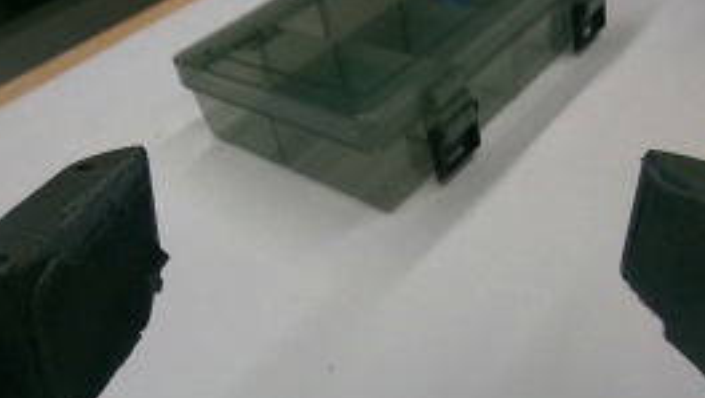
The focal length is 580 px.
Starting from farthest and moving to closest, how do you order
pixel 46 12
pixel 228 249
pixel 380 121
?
pixel 46 12 > pixel 228 249 > pixel 380 121

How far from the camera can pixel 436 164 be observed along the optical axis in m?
0.23

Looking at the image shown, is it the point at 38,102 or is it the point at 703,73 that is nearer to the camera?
the point at 703,73

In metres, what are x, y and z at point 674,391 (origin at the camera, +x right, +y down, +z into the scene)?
(0.087, 0.052, 0.155)

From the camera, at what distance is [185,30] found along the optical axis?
1.438ft

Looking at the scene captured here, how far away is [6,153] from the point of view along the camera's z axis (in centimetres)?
34.5

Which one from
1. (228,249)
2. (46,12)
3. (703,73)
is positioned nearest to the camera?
(228,249)

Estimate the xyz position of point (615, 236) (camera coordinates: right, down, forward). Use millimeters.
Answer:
(91, 13, 200)

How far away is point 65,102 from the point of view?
1.256ft

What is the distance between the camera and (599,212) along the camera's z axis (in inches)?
8.26

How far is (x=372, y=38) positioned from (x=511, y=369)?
0.17m

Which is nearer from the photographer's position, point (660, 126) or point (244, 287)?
point (244, 287)

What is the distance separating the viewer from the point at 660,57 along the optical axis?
279mm

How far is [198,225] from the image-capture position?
254mm

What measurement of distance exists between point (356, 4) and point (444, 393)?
0.21m

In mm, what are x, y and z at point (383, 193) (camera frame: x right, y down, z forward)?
(12, -2, 225)

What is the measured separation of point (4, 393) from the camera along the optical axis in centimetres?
7.1

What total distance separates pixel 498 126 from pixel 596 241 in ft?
0.26

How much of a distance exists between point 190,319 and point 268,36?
6.10 inches

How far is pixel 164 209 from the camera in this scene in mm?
268

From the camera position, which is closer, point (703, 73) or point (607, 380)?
point (607, 380)

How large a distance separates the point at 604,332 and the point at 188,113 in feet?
0.83
